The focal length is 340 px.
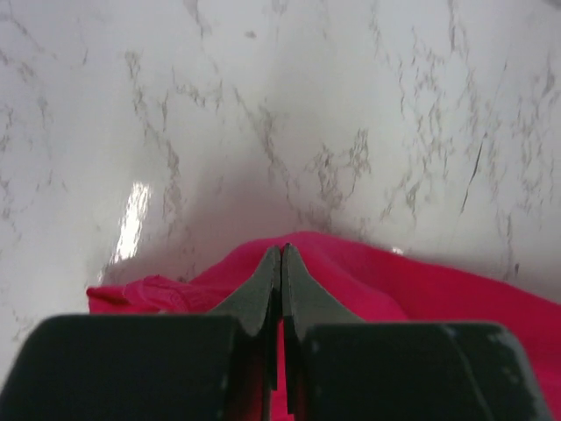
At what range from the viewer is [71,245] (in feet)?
1.029

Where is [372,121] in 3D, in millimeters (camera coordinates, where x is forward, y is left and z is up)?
(371, -94, 98)

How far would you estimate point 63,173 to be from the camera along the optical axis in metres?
0.305

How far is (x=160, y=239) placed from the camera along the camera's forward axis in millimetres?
332

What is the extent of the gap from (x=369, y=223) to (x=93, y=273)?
286 mm

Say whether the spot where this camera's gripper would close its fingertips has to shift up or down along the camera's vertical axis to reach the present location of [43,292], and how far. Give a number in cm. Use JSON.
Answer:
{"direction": "down", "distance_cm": 5.6}

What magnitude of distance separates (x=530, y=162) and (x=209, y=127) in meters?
0.396

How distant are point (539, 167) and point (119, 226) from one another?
0.498m

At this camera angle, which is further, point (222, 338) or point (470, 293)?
point (470, 293)

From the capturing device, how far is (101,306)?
326 mm

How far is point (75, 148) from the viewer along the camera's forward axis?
1.001ft

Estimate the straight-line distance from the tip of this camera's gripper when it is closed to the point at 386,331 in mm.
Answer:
117

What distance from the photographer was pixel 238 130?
338 millimetres

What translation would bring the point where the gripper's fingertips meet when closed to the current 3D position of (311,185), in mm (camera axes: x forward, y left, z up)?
(214, -29, 46)

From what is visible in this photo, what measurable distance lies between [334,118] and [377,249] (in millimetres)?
151

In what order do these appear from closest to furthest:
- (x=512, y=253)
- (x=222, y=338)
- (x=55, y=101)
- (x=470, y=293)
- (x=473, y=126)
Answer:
(x=222, y=338) → (x=55, y=101) → (x=470, y=293) → (x=473, y=126) → (x=512, y=253)

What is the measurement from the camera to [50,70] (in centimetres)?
29.3

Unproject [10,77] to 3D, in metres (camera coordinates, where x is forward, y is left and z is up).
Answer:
(0.287, 0.233, 0.113)

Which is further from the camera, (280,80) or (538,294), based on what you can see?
(538,294)

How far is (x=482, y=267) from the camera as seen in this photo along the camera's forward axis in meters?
0.430

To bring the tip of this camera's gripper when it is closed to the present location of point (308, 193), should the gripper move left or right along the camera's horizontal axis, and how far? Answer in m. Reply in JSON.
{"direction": "right", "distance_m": 0.025}

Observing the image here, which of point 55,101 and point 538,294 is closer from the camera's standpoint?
point 55,101

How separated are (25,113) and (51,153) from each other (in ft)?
0.125

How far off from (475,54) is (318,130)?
0.692ft

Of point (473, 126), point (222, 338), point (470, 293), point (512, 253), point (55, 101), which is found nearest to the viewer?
point (222, 338)

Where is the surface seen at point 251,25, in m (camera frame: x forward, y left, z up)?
(0.329, 0.033, 0.179)

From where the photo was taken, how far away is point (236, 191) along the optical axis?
1.130 feet
